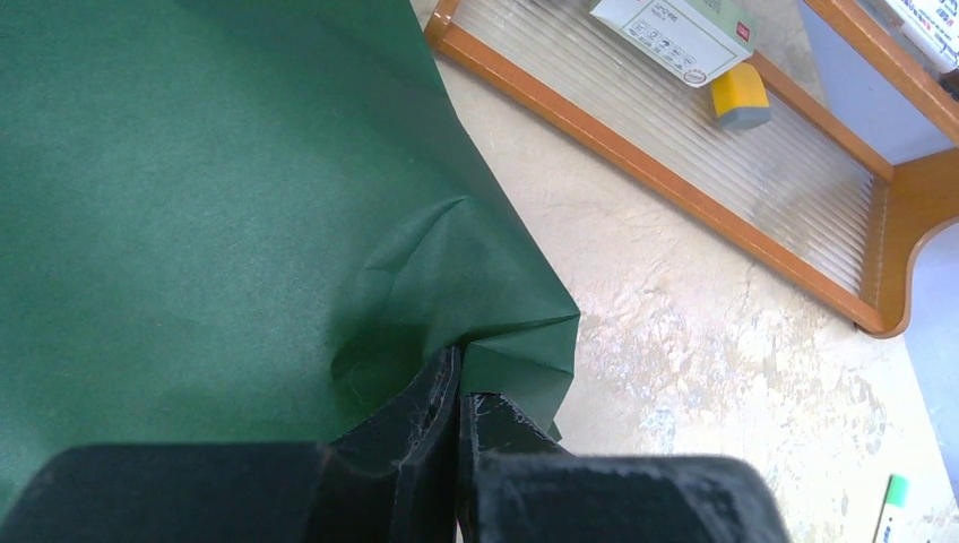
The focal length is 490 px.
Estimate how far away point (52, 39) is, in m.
0.176
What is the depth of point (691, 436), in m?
0.368
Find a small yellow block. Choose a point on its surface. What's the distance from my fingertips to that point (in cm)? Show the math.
Where the fingertips would meet: pixel (462, 355), depth: about 14.8 cm
Small yellow block: pixel (741, 101), depth: about 39.6 cm
Forward = object depth - fingertip depth = 39.6 - 14.8 = 24.8 cm
Right of the fingertips: about 21.6 cm
Down from the fingertips: about -16.7 cm
Total distance = sqrt(forward^2 + right^2 + down^2) = sqrt(24.8^2 + 21.6^2 + (-16.7)^2) = 36.9 cm
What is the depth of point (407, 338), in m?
0.186
